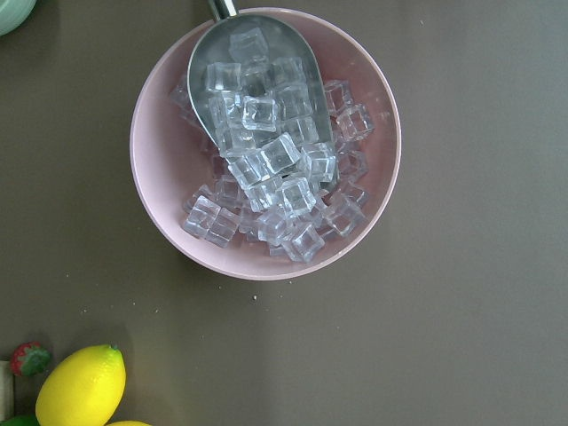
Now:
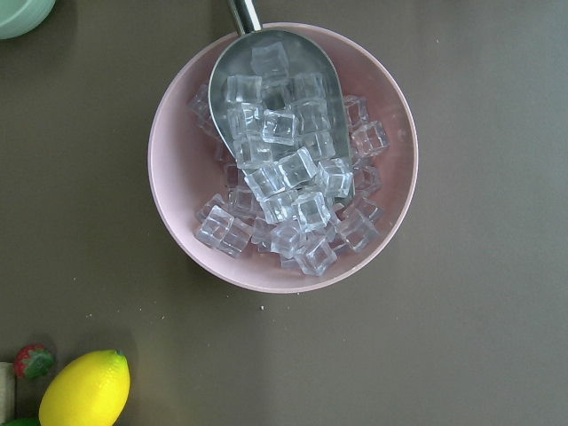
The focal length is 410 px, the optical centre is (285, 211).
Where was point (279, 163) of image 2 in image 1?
[261, 150]
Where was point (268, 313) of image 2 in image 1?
[261, 303]
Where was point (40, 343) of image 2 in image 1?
[36, 340]
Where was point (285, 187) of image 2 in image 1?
[269, 174]
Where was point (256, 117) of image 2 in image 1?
[237, 104]
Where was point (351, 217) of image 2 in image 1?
[337, 202]
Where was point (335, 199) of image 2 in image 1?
[320, 184]
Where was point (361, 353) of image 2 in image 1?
[356, 339]
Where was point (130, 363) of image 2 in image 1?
[125, 357]
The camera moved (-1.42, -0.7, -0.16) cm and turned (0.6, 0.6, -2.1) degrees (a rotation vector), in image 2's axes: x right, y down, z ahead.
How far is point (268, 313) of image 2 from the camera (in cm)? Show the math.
Same point in image 1: (261, 303)
Lens distortion: small
Corrected for the turn = (261, 303) rotated by (-0.6, -0.6, 2.1) degrees = (253, 307)
Parallax in x = 253 - 268 = -15 px
Pixels from centre = 253 - 285 = -32 px
Depth = (focal length * move right - pixels from centre * move ahead) / parallax = (410 * (-1.42) - (-32) * (-0.16)) / (-15) = (-582.2 - 5.12) / (-15) = -587.32 / (-15) = 39.2 cm
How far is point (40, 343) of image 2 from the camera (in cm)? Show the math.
Same point in image 1: (36, 340)
Lens distortion: small
Corrected for the turn = (36, 340) rotated by (-0.6, -0.6, 2.1) degrees = (25, 336)
Parallax in x = 25 - 40 = -15 px
Pixels from centre = 25 - 285 = -260 px
Depth = (focal length * move right - pixels from centre * move ahead) / parallax = (410 * (-1.42) - (-260) * (-0.16)) / (-15) = (-582.2 - 41.6) / (-15) = -623.8 / (-15) = 41.6 cm
